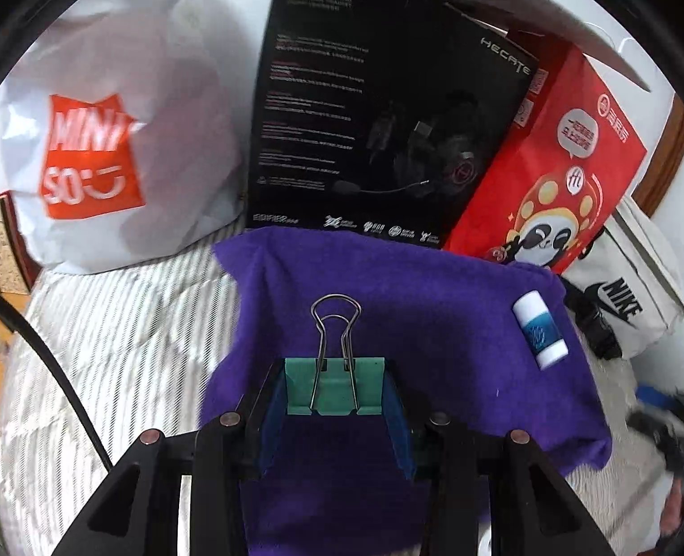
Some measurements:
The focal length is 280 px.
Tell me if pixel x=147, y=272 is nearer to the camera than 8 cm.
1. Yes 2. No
2
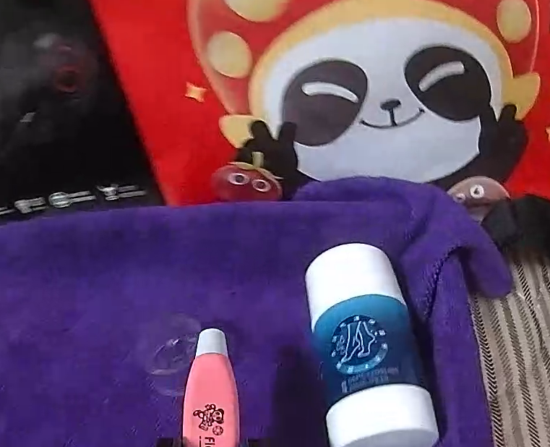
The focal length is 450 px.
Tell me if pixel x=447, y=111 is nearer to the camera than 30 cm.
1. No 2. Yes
2
